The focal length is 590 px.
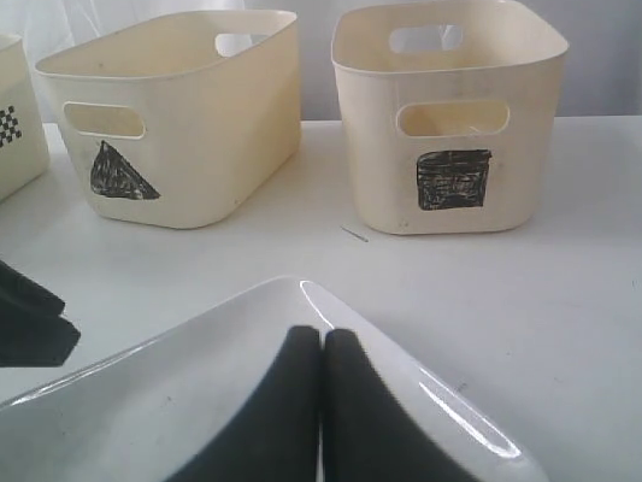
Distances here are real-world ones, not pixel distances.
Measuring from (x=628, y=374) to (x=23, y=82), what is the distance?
560mm

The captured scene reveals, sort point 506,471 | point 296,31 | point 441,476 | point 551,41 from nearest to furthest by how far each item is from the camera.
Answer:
1. point 441,476
2. point 506,471
3. point 551,41
4. point 296,31

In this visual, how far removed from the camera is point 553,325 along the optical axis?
380 mm

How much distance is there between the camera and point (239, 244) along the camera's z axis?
1.653 ft

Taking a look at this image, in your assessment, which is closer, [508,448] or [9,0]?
[508,448]

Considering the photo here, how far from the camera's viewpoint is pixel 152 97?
43.6cm

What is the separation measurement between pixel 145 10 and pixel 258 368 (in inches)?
21.26

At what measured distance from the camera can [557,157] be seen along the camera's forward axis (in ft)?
1.907

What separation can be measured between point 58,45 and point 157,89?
0.419 metres

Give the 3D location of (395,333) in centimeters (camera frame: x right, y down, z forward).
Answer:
(4.8, 6.0, 39.0)

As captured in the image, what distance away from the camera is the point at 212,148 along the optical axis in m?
0.486

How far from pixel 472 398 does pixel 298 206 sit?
0.864 ft

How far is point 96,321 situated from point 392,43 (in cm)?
43.2

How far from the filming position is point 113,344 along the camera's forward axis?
40.9cm

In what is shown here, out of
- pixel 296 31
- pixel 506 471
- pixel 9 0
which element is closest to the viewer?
pixel 506 471

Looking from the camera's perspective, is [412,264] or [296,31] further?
[296,31]

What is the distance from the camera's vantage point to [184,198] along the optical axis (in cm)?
50.4

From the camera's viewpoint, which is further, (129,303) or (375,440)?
(129,303)

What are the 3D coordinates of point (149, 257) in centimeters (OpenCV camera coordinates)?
(-14.3, 1.3, 49.9)

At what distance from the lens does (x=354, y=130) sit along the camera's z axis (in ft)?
1.424

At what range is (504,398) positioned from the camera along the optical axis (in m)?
0.337

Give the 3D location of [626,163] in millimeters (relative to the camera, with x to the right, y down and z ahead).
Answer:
(287, -73, 558)

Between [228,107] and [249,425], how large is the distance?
43.1 cm
